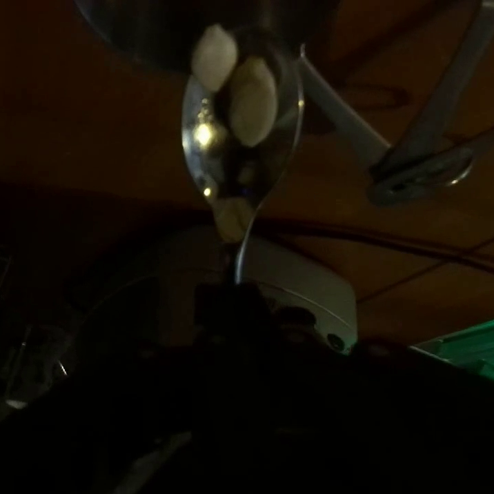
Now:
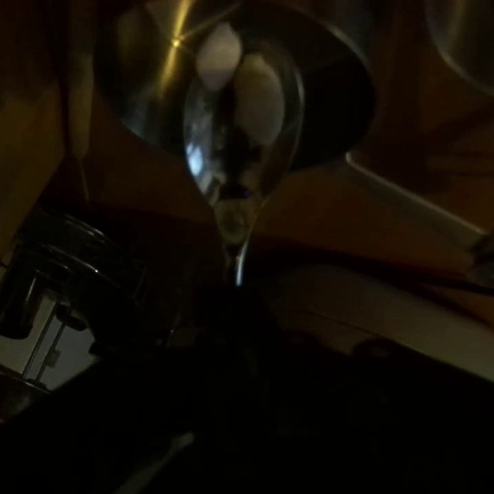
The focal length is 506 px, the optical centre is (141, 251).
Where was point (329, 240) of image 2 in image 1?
hidden
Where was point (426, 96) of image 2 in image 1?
[340, 21]
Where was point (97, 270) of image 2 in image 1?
out of view
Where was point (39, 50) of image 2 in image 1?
out of view
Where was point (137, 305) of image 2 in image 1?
[2, 295]
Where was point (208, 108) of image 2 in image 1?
moved
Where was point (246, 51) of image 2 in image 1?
moved
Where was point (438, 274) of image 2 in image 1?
[310, 225]
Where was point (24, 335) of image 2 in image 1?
out of view
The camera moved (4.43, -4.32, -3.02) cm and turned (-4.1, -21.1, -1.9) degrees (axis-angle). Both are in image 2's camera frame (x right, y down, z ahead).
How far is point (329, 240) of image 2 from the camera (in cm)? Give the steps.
In image 1: hidden, so can't triangulate
Depth by eye ≈ 29.7 cm
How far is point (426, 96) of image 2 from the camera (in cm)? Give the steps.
In image 1: (340, 21)
Lens distortion: small
Without the rotation = (340, 21) rotated by (4.1, 21.1, 1.9) degrees = (634, -84)
Parallax in x = 634 − 426 = 208 px
Pixels from centre = 634 − 141 = 493 px
Depth = (focal length × move right − pixels from centre × move ahead) ÷ parallax = (506 × 4.43 − 493 × (-3.02)) ÷ 208 = (2241.58 − (-1488.86)) ÷ 208 = 3730.44 ÷ 208 = 17.9 cm
